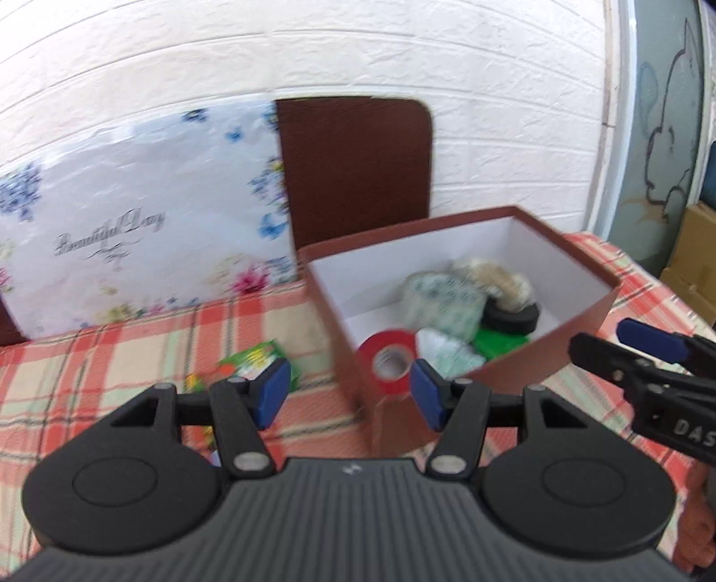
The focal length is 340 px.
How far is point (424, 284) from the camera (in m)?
0.349
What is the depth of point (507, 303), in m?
0.320
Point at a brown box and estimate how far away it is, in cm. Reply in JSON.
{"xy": [581, 313], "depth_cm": 22.4}
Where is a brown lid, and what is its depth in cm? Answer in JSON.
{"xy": [358, 170], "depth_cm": 40.3}
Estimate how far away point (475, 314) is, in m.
0.308
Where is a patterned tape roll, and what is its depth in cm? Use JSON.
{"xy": [443, 300], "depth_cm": 31.3}
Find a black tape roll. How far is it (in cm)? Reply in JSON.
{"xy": [512, 315], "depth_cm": 31.9}
